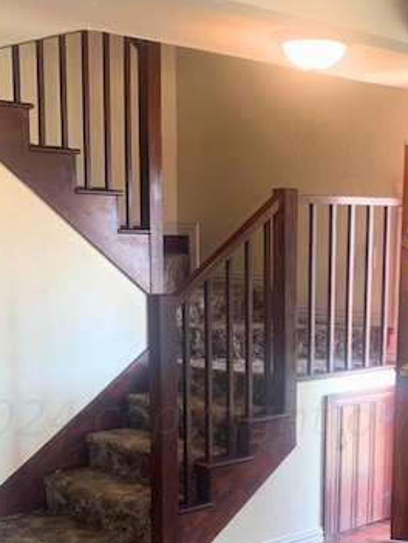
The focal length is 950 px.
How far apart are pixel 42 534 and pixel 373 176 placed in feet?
9.22

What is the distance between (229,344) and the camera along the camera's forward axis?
14.7 feet

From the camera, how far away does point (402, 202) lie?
16.3ft

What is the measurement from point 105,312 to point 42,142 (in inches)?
36.4

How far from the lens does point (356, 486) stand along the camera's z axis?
5228 mm

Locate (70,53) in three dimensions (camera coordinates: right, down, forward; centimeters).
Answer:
(-81, -133, 630)

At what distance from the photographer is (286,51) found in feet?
13.4

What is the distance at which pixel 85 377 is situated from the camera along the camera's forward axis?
5113 mm

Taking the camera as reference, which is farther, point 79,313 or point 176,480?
point 79,313

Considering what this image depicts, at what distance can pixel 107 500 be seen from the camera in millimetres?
4480

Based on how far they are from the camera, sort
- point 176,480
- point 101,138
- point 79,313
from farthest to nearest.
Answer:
1. point 101,138
2. point 79,313
3. point 176,480

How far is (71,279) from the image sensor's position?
5.03 metres

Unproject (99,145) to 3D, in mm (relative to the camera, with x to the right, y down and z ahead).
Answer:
(-677, -812, 6597)

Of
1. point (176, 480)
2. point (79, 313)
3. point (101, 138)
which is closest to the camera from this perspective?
point (176, 480)

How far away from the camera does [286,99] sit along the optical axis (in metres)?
6.25

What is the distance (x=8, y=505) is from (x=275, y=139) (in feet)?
9.61

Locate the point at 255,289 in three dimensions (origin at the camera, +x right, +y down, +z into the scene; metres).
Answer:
(0.34, 0.12, 6.25)

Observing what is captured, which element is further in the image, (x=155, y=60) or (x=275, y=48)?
(x=155, y=60)

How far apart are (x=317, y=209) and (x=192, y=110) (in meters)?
1.68

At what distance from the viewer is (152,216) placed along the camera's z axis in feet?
17.4

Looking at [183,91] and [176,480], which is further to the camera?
[183,91]

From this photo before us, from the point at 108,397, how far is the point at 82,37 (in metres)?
1.95

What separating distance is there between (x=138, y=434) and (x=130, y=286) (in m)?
0.82
